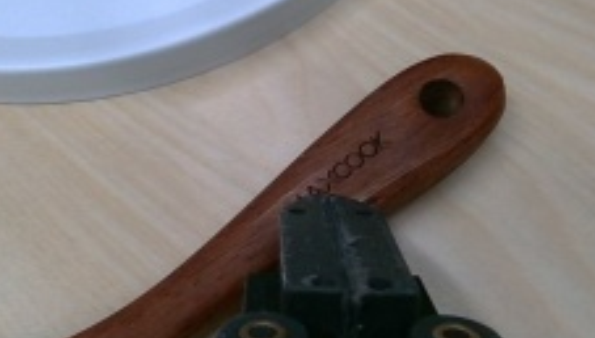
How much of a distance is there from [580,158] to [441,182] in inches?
1.24

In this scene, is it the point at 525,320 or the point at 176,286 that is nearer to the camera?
the point at 176,286

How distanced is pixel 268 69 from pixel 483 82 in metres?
0.05

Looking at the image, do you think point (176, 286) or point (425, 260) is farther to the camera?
point (425, 260)

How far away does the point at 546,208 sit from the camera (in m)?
0.12

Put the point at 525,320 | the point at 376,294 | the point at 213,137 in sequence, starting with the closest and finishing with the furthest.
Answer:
1. the point at 376,294
2. the point at 525,320
3. the point at 213,137

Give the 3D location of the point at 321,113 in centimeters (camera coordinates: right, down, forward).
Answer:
(0.5, -1.3, 13.6)

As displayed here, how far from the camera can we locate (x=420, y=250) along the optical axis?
0.12 metres

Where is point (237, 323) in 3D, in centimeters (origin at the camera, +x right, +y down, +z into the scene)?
(-0.8, 1.9, 7.0)

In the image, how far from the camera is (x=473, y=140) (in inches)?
4.82

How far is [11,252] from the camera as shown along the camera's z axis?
4.70 inches

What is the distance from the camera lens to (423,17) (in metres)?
0.15

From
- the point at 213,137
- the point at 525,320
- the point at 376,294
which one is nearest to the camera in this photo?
the point at 376,294

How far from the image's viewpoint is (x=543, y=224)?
12.2 centimetres

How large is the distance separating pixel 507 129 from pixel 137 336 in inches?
3.66

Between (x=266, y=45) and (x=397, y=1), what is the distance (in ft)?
0.12

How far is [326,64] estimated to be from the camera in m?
0.14

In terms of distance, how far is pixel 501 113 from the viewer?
0.443 feet

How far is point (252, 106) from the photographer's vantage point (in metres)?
0.14

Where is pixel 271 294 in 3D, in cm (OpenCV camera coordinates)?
(-0.4, 1.9, 8.4)

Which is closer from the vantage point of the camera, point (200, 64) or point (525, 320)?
point (525, 320)

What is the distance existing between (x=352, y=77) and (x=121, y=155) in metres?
0.06
